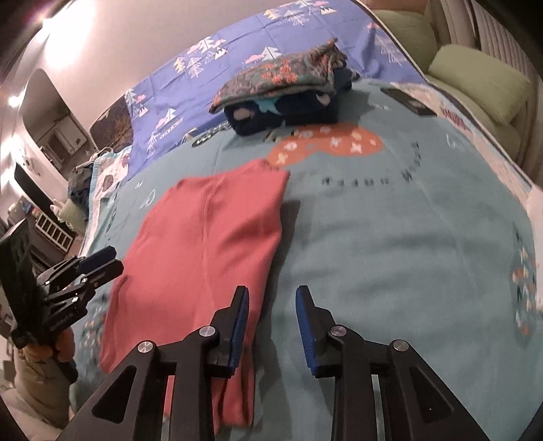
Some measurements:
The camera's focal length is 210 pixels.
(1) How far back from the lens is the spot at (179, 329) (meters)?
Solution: 0.142
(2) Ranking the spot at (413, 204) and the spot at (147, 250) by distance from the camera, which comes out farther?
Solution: spot at (147, 250)
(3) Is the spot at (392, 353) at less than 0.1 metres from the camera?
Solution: yep
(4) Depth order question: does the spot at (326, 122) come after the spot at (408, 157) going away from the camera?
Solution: yep
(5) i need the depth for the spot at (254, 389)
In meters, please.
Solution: 0.116
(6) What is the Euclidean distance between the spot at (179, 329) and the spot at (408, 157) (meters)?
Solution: 0.295
